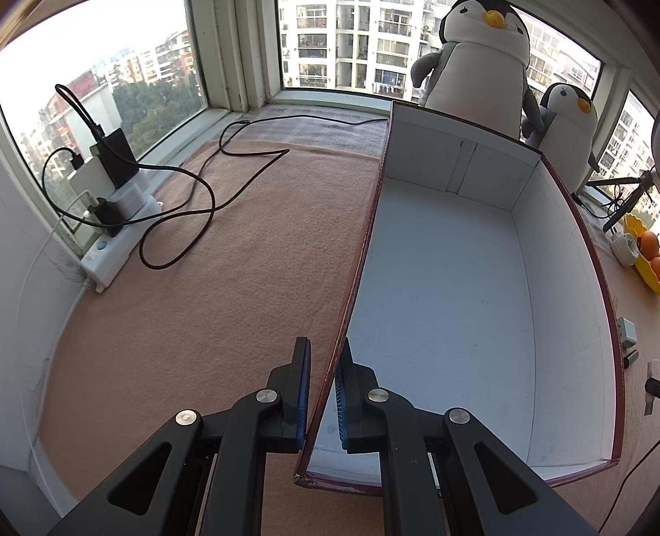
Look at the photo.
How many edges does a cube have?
12 edges
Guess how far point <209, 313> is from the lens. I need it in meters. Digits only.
0.206
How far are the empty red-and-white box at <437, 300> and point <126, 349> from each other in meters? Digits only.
0.288
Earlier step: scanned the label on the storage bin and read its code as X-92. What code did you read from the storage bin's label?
X-92
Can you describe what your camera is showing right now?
My open black gripper is over a table by the windows, with an open white-lined box, penguin plush toys, tangled black cables and some orange fruit at the right edge.
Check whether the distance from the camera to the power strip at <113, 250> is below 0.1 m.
no
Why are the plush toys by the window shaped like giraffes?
They aren't giraffes; the plush toys by the window are penguins.
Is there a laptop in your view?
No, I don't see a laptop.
